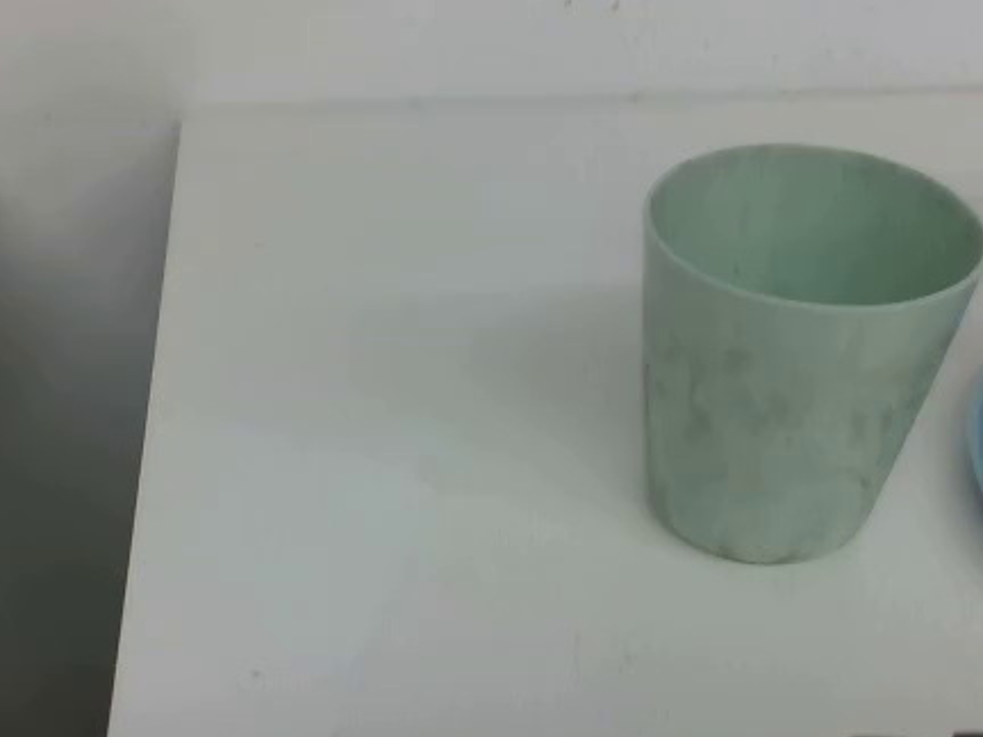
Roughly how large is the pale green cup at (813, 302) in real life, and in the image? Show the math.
Real size ~ 10.8 cm
Endpoints: (813, 146), (813, 558)
Size in pixels = 558 - 146 = 412 px
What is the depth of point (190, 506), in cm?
39.6
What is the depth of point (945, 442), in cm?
41.4
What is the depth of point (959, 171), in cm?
55.7
